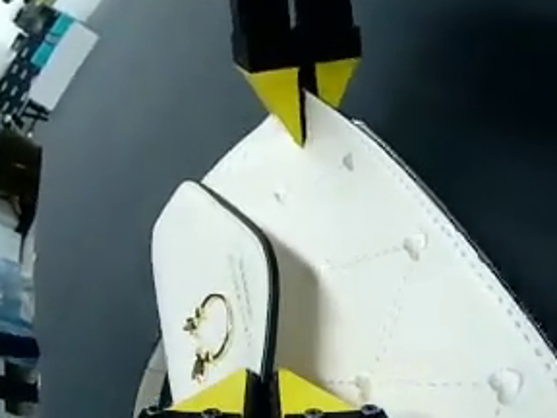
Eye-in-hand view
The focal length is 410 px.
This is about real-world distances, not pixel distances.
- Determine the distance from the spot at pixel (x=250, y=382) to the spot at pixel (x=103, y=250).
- roughly 338 millimeters
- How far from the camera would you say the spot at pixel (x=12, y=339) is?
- roughly 2219 millimeters
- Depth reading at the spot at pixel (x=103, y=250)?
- roughly 399 millimeters
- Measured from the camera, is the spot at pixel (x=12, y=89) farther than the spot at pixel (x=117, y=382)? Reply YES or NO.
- YES
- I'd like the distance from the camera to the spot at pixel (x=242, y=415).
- roughly 89 millimeters
